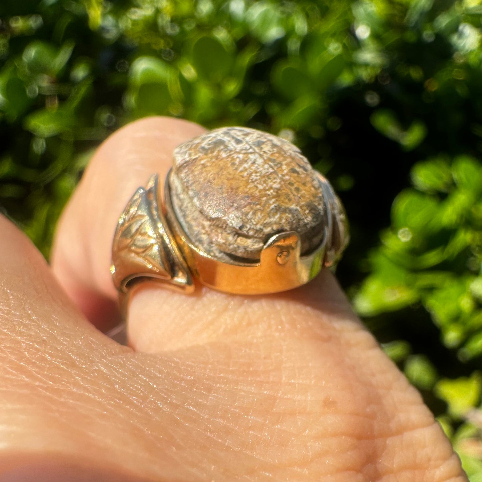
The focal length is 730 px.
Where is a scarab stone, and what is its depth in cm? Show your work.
Location: (246, 193)
Opposite edges: (171, 176), (329, 212)
Apparent size = sqrt((329 - 171)**2 + (212 - 176)**2) = 162 px
Physical size ~ 1.5 cm
Depth = focal length * physical size / apparent size = 730 * 1.5 / 162 = 6.8 cm
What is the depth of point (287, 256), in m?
0.067
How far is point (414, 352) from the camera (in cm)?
8.5
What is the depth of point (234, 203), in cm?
6.7
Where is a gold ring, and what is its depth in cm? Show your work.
Location: (231, 219)
Opposite edges: (114, 239), (340, 202)
Apparent size = sqrt((340 - 114)**2 + (239 - 202)**2) = 229 px
Physical size ~ 2.2 cm
Depth = focal length * physical size / apparent size = 730 * 2.2 / 229 = 7.0 cm
